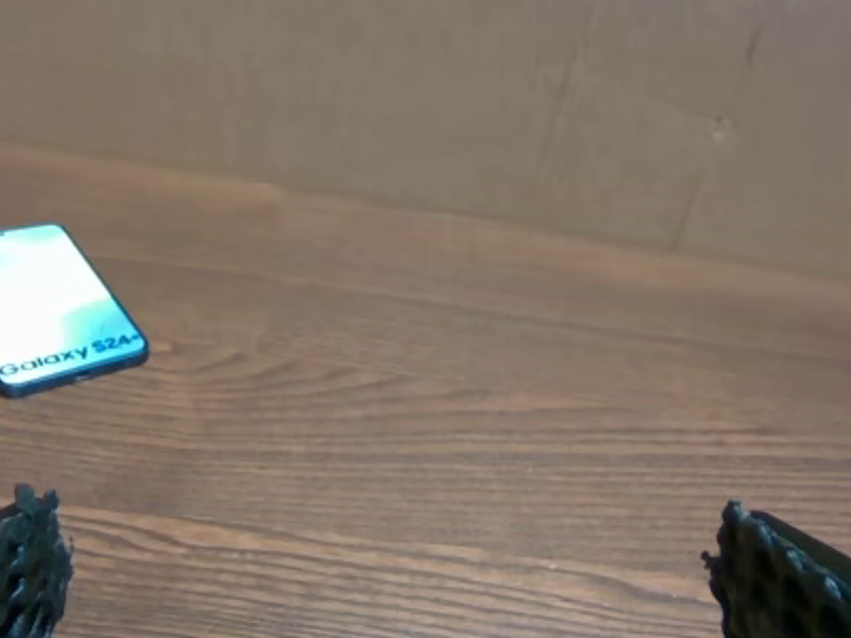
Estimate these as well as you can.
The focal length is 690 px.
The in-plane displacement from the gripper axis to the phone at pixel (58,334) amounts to 7.1 inches left and 4.3 inches down.
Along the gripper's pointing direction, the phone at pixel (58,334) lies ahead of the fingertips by 9.9 inches.
